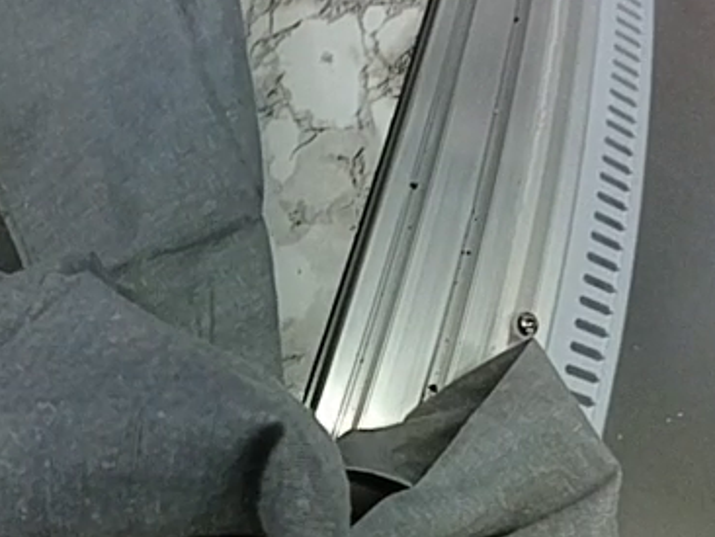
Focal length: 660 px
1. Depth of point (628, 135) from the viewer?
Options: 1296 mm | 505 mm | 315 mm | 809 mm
315 mm
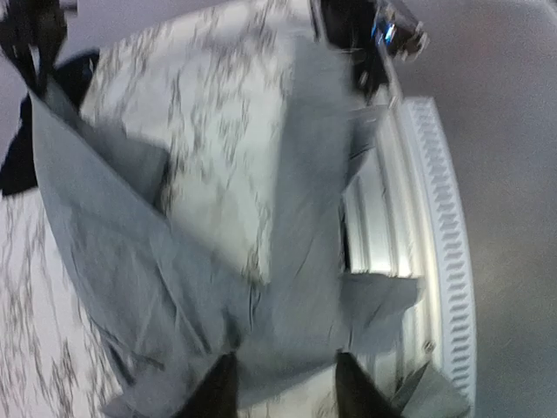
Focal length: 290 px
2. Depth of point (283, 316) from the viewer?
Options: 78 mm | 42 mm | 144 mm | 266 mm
266 mm
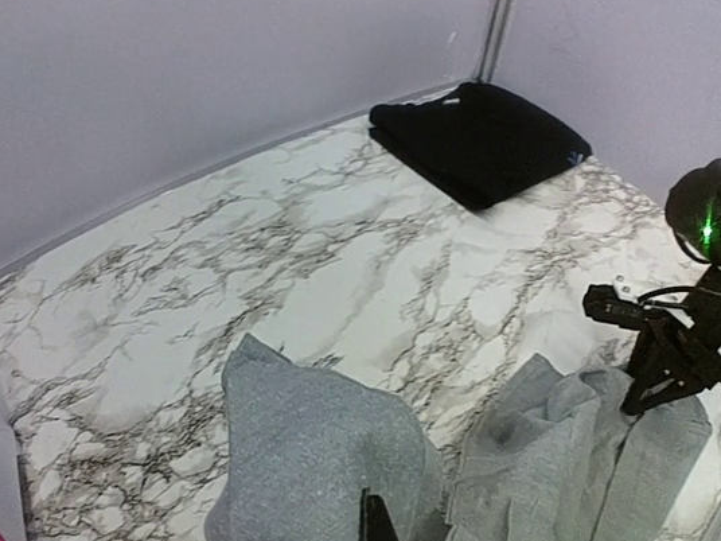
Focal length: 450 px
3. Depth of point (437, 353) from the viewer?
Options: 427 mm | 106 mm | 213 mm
427 mm
